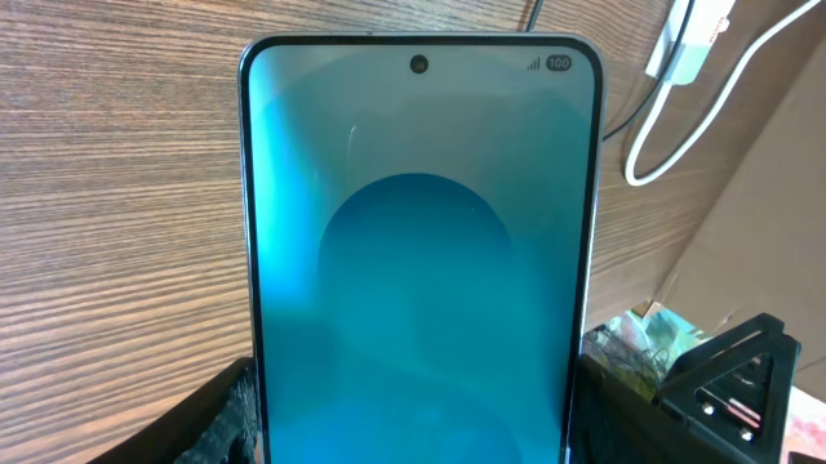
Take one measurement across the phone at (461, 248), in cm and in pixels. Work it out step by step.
Real size ≈ 6.8 cm
Opposite edges: (248, 248), (589, 248)
Apparent size = 589 - 248 = 341 px
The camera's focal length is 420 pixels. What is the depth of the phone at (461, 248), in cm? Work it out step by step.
Depth = focal length · real size / apparent size = 420 · 6.8 / 341 = 8.4 cm
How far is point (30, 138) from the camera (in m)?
0.149
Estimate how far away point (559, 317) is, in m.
0.086
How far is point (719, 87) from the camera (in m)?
0.458
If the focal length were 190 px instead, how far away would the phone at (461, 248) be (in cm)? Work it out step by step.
Depth = focal length · real size / apparent size = 190 · 6.8 / 341 = 3.8 cm
